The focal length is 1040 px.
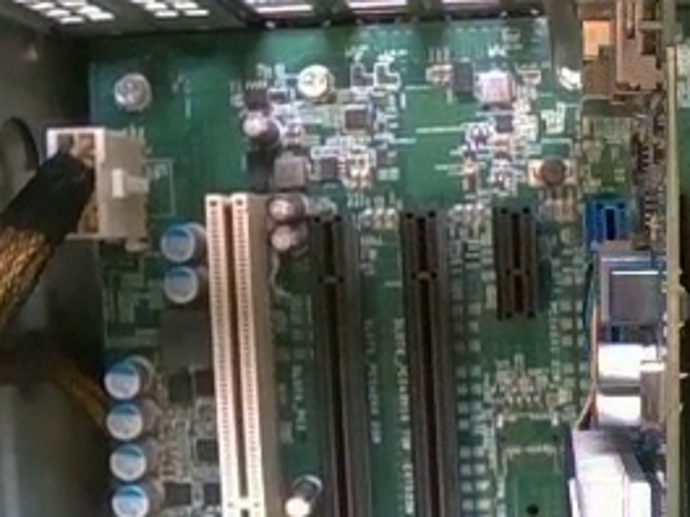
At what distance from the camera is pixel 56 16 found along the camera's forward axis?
22.7 centimetres

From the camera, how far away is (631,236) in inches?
8.72

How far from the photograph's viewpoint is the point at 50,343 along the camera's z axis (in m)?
0.229

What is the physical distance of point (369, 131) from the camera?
0.234 metres

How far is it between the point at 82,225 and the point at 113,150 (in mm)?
18

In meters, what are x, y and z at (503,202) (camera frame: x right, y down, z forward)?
(0.035, -0.012, 0.229)

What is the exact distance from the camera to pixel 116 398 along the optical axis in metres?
0.238

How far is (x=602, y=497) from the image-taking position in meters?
0.138

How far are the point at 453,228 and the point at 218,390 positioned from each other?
61mm

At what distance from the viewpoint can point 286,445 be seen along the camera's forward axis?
0.782ft

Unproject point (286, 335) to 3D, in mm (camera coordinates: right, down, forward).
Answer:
(-12, 17, 238)

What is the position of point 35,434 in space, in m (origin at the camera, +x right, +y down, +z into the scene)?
(-0.063, 0.037, 0.229)

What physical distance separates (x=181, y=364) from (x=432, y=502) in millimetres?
63

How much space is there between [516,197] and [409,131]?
2.8cm

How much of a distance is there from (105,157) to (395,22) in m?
0.068

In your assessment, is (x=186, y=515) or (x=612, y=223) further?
(x=186, y=515)

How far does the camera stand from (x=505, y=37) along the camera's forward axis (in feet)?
0.748

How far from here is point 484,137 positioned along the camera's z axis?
22.9 cm

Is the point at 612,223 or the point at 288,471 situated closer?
the point at 612,223

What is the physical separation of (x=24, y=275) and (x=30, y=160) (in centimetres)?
6.2

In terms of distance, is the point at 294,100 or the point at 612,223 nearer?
the point at 612,223
